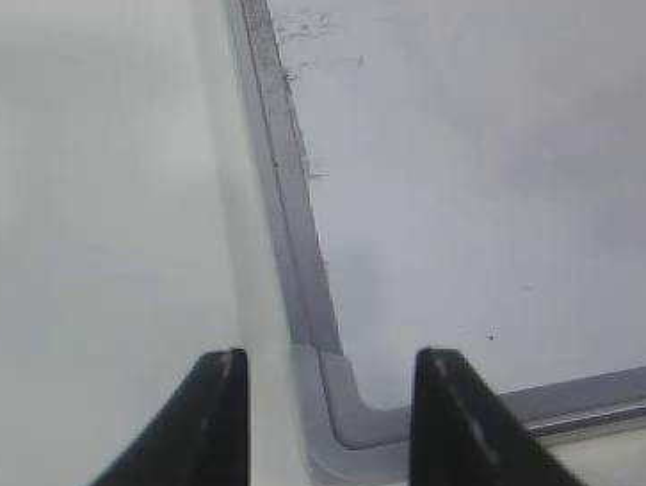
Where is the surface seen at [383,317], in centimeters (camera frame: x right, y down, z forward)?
(2.2, 2.7, 31.9)

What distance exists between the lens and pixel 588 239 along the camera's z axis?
0.333 meters

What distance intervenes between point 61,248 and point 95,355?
0.151 feet

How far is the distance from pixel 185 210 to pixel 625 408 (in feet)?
0.572

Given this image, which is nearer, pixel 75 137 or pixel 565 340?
pixel 565 340

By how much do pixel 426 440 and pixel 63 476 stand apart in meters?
0.220

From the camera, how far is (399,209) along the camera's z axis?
1.111 feet

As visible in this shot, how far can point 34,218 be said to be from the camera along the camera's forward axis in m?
0.339

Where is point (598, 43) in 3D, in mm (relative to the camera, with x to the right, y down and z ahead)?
(119, -86, 374)

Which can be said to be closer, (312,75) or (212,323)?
(212,323)

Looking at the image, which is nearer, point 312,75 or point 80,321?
point 80,321

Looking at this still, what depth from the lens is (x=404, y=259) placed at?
12.97 inches

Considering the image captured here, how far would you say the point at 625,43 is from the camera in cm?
37.4

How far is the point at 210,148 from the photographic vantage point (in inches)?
13.90

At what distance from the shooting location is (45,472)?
0.297 meters

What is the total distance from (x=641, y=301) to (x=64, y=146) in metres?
0.231

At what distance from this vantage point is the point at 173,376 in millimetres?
312

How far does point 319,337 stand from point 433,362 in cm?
20.5

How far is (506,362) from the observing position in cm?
31.2

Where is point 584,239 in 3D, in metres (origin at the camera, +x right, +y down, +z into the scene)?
(0.099, -0.002, 0.333)

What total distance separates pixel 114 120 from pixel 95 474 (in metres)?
0.142
